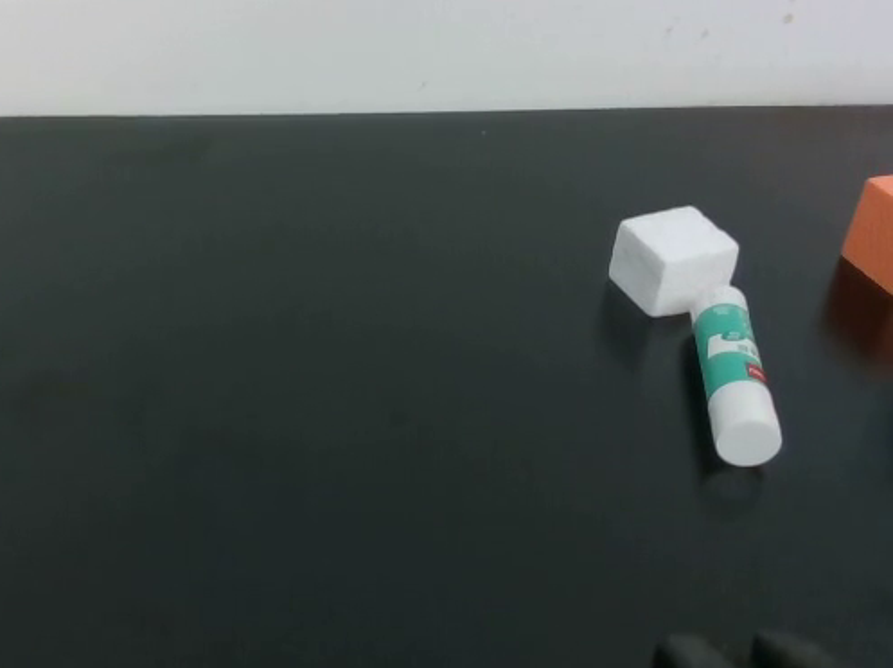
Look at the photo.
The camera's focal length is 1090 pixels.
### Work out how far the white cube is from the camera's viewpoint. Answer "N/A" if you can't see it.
16.9 in

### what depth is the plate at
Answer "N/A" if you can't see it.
N/A

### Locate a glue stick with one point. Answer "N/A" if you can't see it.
(732, 377)

